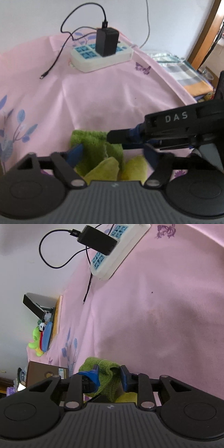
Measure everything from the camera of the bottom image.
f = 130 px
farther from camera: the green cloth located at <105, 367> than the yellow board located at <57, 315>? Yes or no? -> no
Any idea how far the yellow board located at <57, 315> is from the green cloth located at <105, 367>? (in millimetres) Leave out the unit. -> 521
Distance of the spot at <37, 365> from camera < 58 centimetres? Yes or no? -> yes
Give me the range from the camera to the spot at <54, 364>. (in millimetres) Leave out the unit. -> 462
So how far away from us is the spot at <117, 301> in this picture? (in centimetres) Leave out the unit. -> 21.2
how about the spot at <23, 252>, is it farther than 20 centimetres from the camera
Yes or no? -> yes
